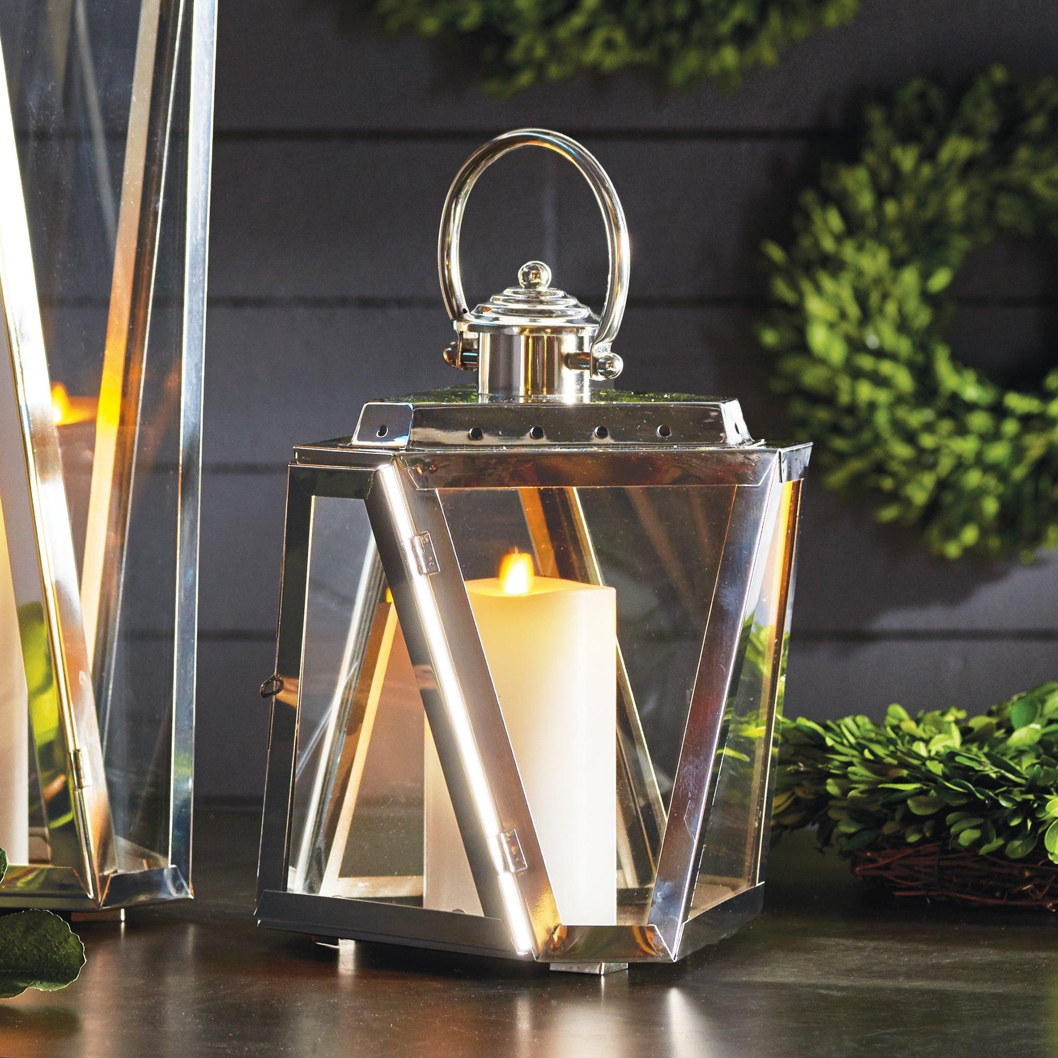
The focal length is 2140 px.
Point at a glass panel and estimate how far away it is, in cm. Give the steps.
Position in the image: (146, 548)
Endpoints: (127, 865), (184, 40)
Size in pixels = sqrt((184 - 127)^2 + (865 - 40)^2) = 827 px
True size ≈ 35.6 cm
Depth = focal length * true size / size in pixels = 2140 * 35.6 / 827 = 92.1 cm
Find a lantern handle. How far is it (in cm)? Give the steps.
Position in the image: (604, 205)
Endpoints: (460, 169), (627, 294)
Size in pixels = sqrt((627 - 460)^2 + (294 - 169)^2) = 209 px
True size ≈ 8.6 cm
Depth = focal length * true size / size in pixels = 2140 * 8.6 / 209 = 88.1 cm
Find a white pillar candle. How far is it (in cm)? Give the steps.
Position in the image: (544, 739)
Endpoints: (553, 580), (563, 920)
Size in pixels = sqrt((563 - 553)^2 + (920 - 580)^2) = 340 px
True size ≈ 13.4 cm
Depth = focal length * true size / size in pixels = 2140 * 13.4 / 340 = 84.3 cm
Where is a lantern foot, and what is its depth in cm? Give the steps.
Position in the image: (588, 968)
Endpoints: (548, 965), (627, 967)
Size in pixels = sqrt((627 - 548)^2 + (967 - 965)^2) = 79 px
True size ≈ 3.1 cm
Depth = focal length * true size / size in pixels = 2140 * 3.1 / 79 = 84.0 cm
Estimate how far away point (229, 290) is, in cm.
119.3
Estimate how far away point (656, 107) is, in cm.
118.1
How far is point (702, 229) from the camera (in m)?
1.188
